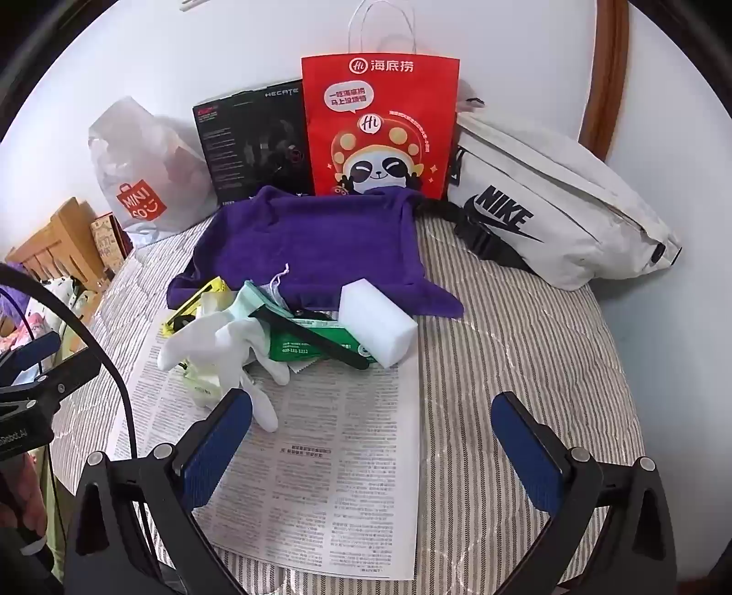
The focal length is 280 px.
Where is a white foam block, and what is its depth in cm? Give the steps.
Position in the image: (377, 323)
Edge pixels: (342, 288), (406, 351)
Size in the image = √((406 − 342)² + (351 − 288)²) = 90 px
Actual size ≈ 9.0 cm
Depth = focal length × actual size / size in the image = 280 × 9.0 / 90 = 28.0 cm
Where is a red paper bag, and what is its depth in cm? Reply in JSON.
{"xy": [379, 114], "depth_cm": 35.0}
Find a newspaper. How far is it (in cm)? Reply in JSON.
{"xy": [321, 494], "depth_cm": 20.7}
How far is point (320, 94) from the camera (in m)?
0.33
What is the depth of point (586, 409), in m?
0.25
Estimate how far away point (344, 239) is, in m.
0.41
